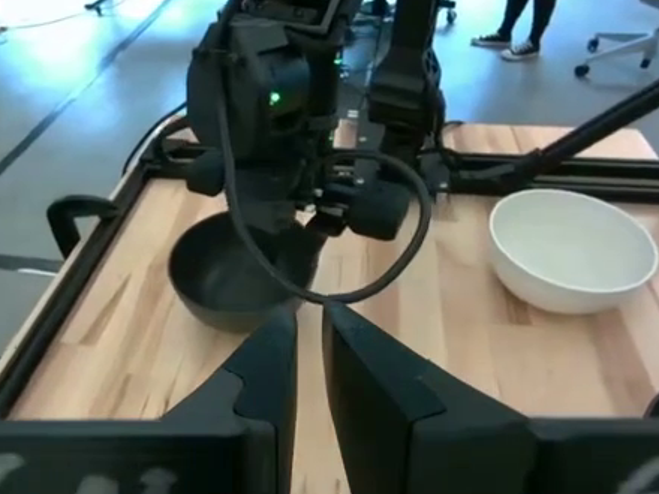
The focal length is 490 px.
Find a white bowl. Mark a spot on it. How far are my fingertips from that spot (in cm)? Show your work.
Where the fingertips would meet: at (306, 325), depth ≈ 11.0 cm
White bowl: at (574, 249), depth ≈ 52.3 cm
Forward = object depth - fingertip depth = 52.3 - 11.0 = 41.3 cm
Right of the fingertips ≈ 33.0 cm
Down from the fingertips ≈ -0.9 cm
Total distance = √(forward² + right² + down²) = √(41.3² + 33.0² + (-0.9)²) = 52.9 cm
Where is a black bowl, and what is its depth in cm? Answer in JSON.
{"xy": [223, 286], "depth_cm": 52.7}
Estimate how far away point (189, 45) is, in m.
3.549
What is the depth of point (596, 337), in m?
0.476
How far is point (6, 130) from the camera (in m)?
2.769
